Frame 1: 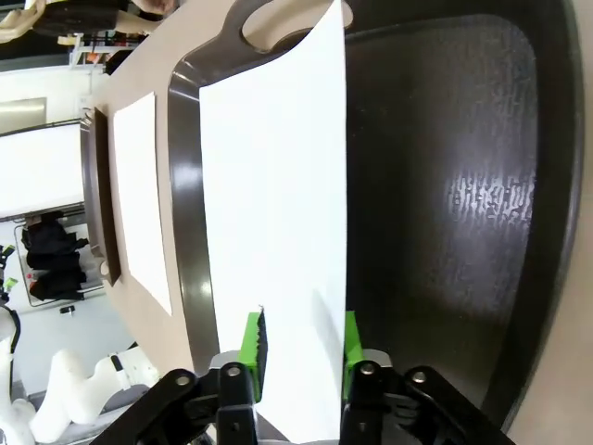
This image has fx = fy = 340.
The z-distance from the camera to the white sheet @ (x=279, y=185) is 0.19 meters.
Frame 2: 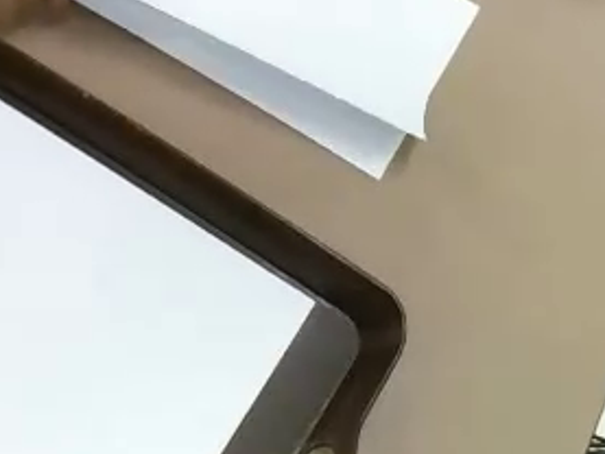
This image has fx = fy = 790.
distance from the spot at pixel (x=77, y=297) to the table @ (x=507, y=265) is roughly 0.29 meters
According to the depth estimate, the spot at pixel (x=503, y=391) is 0.50 meters from the camera.
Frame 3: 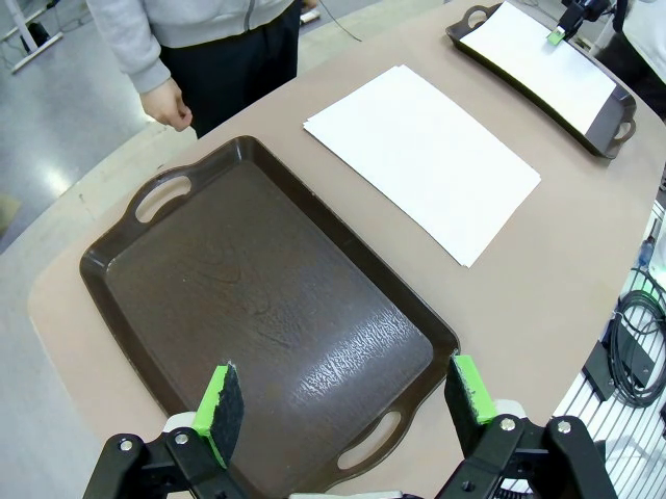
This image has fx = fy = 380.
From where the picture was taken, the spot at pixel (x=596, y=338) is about 0.42 meters away.
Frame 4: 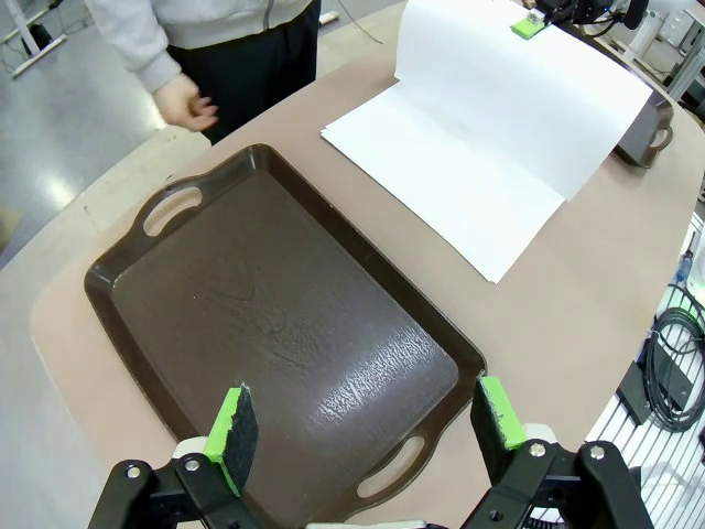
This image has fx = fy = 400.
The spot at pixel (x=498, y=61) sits 0.40 meters from the camera.
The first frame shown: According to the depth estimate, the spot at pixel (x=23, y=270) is 3.19 meters from the camera.
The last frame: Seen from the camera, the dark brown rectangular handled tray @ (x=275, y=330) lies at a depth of 0.41 meters.
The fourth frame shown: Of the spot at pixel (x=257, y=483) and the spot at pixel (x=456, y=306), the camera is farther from the spot at pixel (x=456, y=306).
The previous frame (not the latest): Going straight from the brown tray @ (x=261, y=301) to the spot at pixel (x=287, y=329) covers 0.04 meters.
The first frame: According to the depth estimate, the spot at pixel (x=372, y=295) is 0.17 meters from the camera.
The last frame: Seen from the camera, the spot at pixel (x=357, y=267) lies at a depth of 0.44 meters.
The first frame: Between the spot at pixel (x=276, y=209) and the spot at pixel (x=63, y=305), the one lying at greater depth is the spot at pixel (x=63, y=305).
